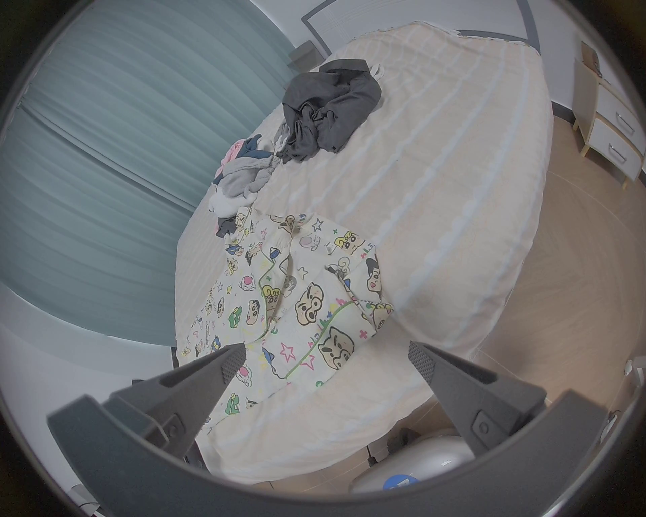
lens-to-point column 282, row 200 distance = 403 mm
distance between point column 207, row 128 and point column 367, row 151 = 1405 mm
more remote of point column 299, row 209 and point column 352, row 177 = point column 299, row 209
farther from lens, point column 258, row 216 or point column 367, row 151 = point column 258, row 216
